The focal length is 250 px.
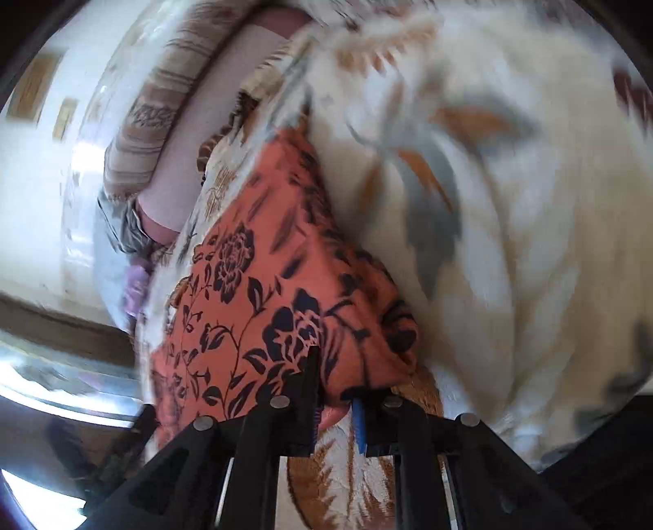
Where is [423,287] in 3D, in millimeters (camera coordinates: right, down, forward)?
(41, 0, 106)

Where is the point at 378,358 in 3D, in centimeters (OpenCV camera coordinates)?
(1.7, 2.6, 8.7)

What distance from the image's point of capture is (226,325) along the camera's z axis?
18.6cm

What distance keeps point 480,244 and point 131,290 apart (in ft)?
3.07

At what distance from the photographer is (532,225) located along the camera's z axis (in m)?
0.07

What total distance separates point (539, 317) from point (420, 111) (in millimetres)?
139

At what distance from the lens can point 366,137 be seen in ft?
0.53

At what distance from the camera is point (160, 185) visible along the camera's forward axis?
1.836 ft

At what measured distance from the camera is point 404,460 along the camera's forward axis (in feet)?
0.17

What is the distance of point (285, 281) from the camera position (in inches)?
5.49

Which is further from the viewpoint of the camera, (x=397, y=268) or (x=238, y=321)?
(x=238, y=321)

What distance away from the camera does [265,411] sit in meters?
0.07

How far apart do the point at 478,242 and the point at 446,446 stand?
0.08 metres

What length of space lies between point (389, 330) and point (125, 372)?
5.058ft

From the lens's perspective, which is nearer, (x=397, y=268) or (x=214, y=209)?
(x=397, y=268)

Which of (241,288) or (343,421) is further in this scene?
(241,288)

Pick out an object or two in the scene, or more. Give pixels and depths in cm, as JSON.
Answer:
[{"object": "garment", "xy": [253, 309], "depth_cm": 16.3}]

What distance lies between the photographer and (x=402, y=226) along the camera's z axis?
0.12 metres
